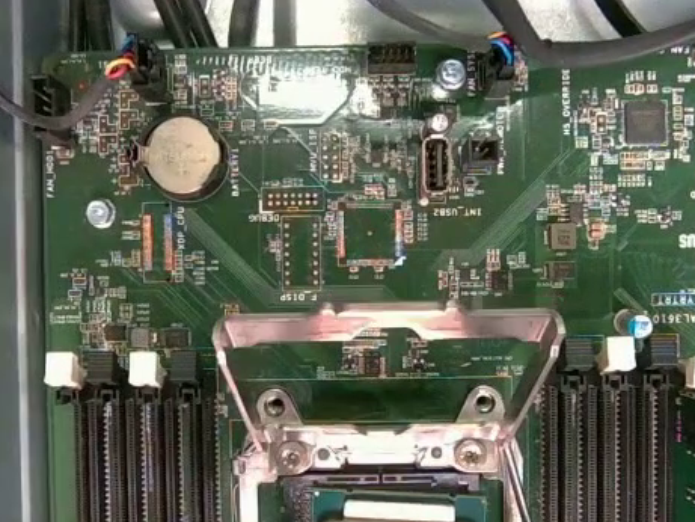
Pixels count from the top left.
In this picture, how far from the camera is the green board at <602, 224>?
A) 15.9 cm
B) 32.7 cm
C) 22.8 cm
A) 15.9 cm
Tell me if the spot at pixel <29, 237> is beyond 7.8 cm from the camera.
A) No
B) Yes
B) Yes
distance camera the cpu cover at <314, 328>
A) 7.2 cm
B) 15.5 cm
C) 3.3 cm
B) 15.5 cm
